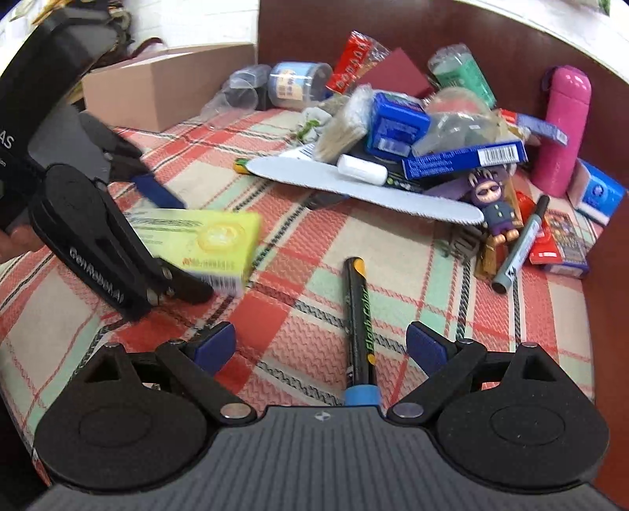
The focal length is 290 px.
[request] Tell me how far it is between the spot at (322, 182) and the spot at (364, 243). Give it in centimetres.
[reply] Roughly 6.4 centimetres.
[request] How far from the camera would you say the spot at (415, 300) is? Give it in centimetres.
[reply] Roughly 20.2 centimetres.
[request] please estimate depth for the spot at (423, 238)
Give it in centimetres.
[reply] Roughly 25.1 centimetres.
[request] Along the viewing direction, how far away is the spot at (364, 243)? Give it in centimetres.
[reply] Roughly 23.9 centimetres.
